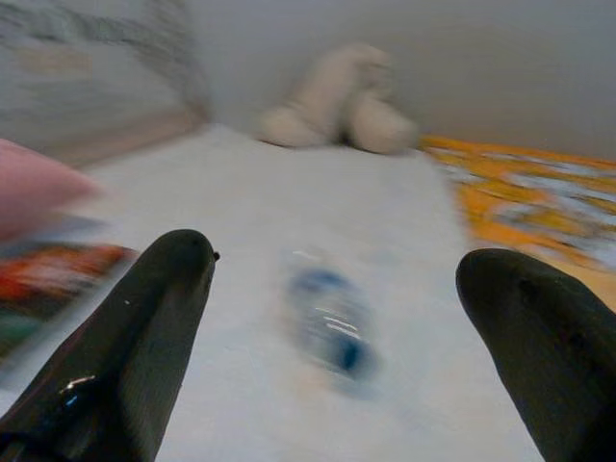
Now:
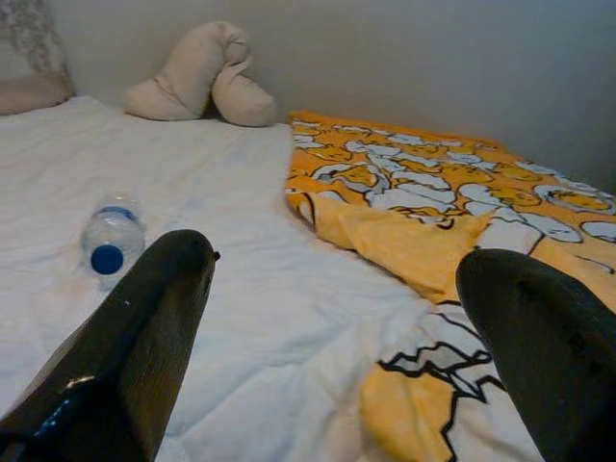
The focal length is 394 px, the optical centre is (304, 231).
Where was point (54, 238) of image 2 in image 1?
[245, 304]
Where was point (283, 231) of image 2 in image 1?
hidden
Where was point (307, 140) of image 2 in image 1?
[460, 171]
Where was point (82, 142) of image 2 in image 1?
[230, 175]
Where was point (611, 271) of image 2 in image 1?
out of view
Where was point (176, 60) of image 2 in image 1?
[313, 85]
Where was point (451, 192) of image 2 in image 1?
out of view
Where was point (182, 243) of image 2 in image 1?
on the gripper
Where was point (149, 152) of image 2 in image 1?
[299, 187]
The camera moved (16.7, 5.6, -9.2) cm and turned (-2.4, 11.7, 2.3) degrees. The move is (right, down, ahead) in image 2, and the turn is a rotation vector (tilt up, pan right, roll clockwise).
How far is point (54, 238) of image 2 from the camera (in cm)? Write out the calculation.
In image 1: (245, 304)
Lens distortion: small
Corrected for the turn = (245, 304) rotated by (2.4, -11.7, -2.3) degrees = (163, 294)
Disparity in x = 163 - 54 = 109 px
Pixels from centre = 163 - 304 = -141 px
Depth = (focal length · move right - pixels from centre · move ahead) / disparity = (394 · 16.7 - (-141) · (-9.2)) / 109 = (6579.8 - 1297.2) / 109 = 5282.6 / 109 = 48.5 cm
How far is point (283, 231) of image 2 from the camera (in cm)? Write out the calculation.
In image 1: hidden, so can't triangulate
Estimated depth ≈ 58.5 cm
